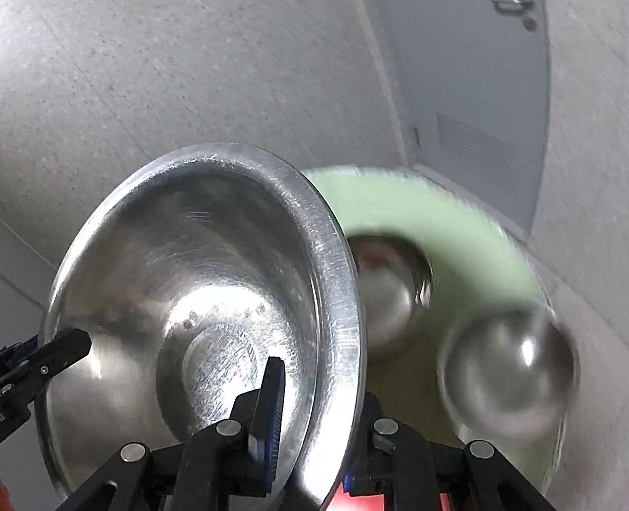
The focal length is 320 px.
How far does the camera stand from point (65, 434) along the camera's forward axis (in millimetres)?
128

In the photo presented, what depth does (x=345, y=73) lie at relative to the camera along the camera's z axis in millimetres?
1417

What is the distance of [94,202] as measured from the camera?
3.803 feet

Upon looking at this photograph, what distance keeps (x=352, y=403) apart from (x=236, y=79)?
1.430m

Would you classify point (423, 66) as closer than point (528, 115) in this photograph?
No

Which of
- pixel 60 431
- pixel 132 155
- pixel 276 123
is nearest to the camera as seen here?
pixel 60 431

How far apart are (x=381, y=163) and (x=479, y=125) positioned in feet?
2.469

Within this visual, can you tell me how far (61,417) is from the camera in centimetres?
13.2

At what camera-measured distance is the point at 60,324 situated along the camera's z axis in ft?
0.499

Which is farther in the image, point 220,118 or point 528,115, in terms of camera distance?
point 220,118

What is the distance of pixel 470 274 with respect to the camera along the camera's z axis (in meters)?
0.306

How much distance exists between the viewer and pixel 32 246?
3.489ft

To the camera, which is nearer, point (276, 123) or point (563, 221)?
point (563, 221)

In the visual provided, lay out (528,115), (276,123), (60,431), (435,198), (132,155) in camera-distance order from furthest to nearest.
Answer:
(276,123) > (132,155) > (528,115) > (435,198) > (60,431)

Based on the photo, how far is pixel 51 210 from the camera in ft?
3.448

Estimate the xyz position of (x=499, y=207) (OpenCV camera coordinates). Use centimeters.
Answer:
(92.4, -25.7, 138.5)

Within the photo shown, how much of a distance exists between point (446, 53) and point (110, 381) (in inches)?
58.58

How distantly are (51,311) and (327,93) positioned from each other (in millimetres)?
1566

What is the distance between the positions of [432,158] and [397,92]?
428 millimetres

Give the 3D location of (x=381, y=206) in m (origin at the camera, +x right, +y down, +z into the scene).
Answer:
(0.089, -0.066, 0.410)

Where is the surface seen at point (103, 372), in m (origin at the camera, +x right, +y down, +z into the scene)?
(-0.137, 0.073, 0.162)

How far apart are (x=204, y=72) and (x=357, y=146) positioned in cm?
93.9

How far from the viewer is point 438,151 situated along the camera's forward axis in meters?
1.587
